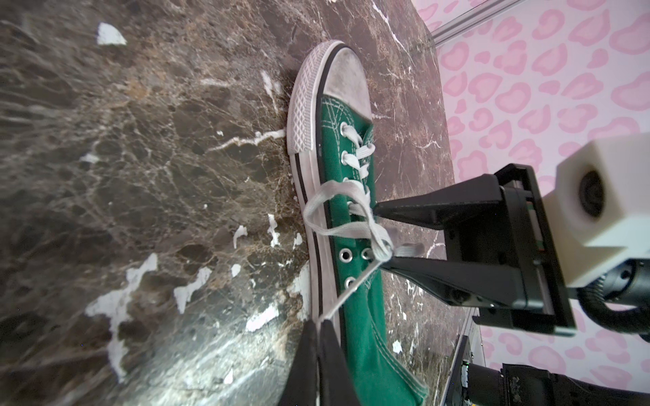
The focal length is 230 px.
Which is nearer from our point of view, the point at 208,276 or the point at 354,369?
the point at 208,276

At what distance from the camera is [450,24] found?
642 mm

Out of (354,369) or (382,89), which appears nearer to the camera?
(354,369)

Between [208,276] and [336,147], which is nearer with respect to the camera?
[208,276]

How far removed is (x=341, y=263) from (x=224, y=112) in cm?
11.4

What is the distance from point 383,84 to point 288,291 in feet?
0.977

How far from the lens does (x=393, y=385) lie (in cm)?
15.0

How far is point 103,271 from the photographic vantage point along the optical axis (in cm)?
8.8

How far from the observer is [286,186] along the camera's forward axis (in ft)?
0.540

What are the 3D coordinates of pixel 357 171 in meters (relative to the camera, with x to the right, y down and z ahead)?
(0.032, -0.022, 0.173)

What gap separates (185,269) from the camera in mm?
110

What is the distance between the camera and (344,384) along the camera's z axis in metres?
0.062

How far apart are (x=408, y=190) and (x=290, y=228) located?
0.253m

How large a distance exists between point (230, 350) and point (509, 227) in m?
0.179

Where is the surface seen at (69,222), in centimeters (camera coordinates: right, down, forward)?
(-9.0, 0.7, 8.3)

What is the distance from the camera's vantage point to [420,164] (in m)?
0.419

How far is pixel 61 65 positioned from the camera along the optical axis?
0.281 feet
